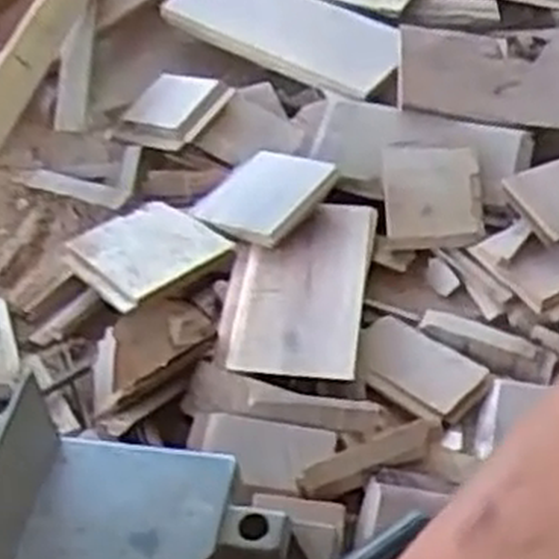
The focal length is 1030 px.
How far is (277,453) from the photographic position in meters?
0.63

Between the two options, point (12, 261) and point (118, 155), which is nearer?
point (12, 261)

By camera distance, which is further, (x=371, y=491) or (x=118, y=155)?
(x=118, y=155)

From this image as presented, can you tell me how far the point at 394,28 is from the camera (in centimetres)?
90.2

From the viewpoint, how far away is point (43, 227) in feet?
2.67

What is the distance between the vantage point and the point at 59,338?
0.73m

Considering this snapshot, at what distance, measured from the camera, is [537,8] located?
977mm

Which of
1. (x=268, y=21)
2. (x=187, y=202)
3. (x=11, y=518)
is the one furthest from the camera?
(x=268, y=21)

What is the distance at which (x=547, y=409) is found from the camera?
1.177 ft

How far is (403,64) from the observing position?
34.19 inches

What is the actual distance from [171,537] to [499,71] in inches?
21.04

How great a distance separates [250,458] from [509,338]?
0.695 ft

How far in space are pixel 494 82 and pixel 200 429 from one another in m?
0.41

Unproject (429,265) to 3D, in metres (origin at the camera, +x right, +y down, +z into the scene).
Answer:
(0.112, -0.010, 0.768)

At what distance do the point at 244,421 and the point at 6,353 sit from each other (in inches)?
7.15

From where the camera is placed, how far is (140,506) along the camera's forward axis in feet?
1.68

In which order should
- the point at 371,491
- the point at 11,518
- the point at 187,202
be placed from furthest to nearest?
the point at 187,202, the point at 371,491, the point at 11,518

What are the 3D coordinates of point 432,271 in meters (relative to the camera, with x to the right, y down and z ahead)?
(0.114, -0.005, 0.766)

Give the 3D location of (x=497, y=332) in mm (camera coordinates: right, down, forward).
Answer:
(155, 38, 722)

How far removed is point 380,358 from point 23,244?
285 millimetres

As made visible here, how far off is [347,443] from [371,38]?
15.65 inches

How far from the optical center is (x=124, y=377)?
2.311ft

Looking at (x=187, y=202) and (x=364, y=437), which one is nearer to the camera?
(x=364, y=437)
